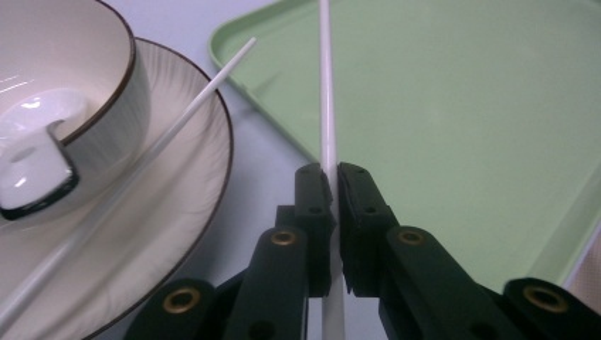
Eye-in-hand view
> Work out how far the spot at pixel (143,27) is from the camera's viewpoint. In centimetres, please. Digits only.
24.0
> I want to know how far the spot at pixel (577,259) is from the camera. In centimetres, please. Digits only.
16.8
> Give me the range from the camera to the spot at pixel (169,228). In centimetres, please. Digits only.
15.6
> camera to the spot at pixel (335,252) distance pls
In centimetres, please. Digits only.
9.0
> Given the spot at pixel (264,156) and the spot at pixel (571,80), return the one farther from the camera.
spot at pixel (571,80)
